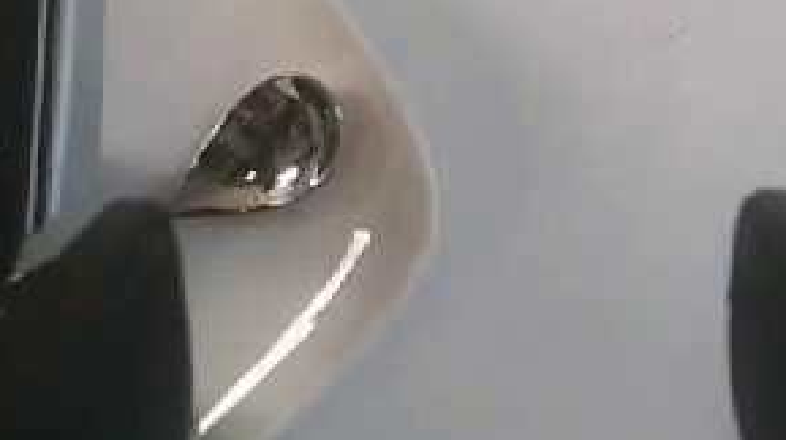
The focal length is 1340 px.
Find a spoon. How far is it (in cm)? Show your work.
Location: (267, 156)
Edges: (222, 212), (326, 86)
Span in the image = √((326 − 222)² + (212 − 86)²) = 163 px
Physical span ≈ 4.0 cm
Distance = focal length × physical span ÷ span in the image = 1340 × 4.0 ÷ 163 = 32.9 cm
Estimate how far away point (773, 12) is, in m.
0.35
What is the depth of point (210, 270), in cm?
32.9
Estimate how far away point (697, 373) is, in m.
0.32
